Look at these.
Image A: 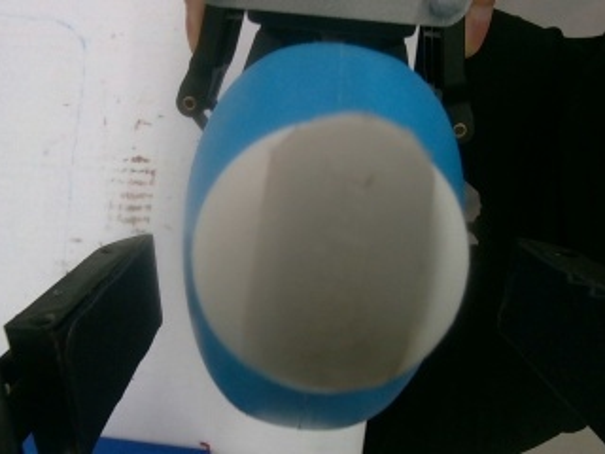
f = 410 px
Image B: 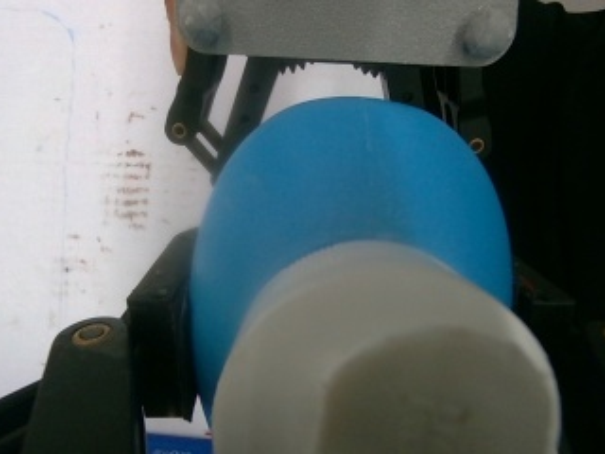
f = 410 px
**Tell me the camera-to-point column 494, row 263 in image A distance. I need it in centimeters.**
~48.7 centimetres

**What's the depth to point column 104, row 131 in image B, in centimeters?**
~36.6 centimetres

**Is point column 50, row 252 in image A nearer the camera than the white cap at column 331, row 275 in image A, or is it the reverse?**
The white cap at column 331, row 275 in image A

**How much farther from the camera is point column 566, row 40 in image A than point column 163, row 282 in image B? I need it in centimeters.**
42.1 centimetres

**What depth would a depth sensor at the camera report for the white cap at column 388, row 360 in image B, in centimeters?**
~5.3 centimetres

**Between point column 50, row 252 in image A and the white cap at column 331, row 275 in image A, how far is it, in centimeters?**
~39.3 centimetres

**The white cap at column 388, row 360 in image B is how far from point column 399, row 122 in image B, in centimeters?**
~5.3 centimetres

